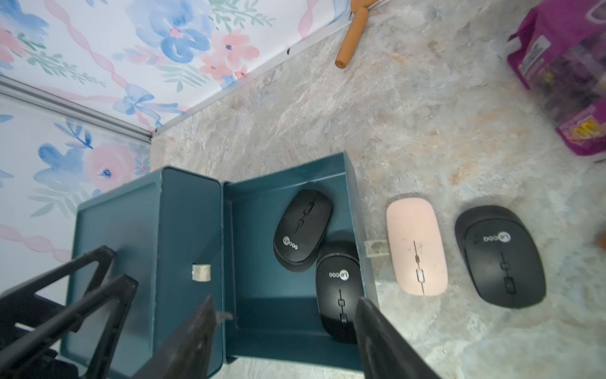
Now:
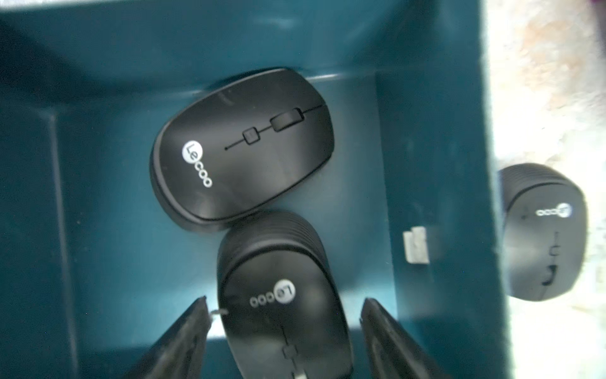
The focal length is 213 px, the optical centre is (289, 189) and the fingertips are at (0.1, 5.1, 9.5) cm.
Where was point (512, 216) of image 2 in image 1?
[467, 241]
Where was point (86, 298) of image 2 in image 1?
[238, 281]
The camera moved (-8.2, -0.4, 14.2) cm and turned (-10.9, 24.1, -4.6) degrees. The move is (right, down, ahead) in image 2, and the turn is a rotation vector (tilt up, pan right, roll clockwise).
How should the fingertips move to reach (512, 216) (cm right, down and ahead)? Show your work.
Match in image 1: (467, 241)
Lens distortion: small
With the camera's turn undone = (467, 241) rotated by (10.9, -24.1, 4.6) degrees = (345, 201)
Shift in x = 345 − 512 = -167 px
Pixels from centre = 345 − 289 = 56 px
Depth = (focal length × move right − pixels from centre × move ahead) / shift = (213 × (-8.2) − 56 × 14.2) / (-167) = (-1746.6 − 795.2) / (-167) = -2541.8 / (-167) = 15.2 cm
Right of the camera ≈ 16.0 cm
Down from the camera ≈ 1.8 cm
Offset = (right, down, depth) − fingertips = (16.0, 1.8, 15.2) − (0.1, 5.1, 9.5) = (15.9, -3.3, 5.7) cm
If I closed now, would that point be between the fingertips? no
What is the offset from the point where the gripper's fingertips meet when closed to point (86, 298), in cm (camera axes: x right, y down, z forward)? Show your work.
Match in image 1: (238, 281)
Lens distortion: small, but non-square pixels can throw off triangulation
Estimated depth ≈ 13.1 cm
Right of the camera ≈ -12.5 cm
Down from the camera ≈ 6.3 cm
Offset = (right, down, depth) − fingertips = (-12.5, 6.3, 13.1) − (0.1, 5.1, 9.5) = (-12.6, 1.2, 3.6) cm
If I closed now, would that point be between the fingertips? no
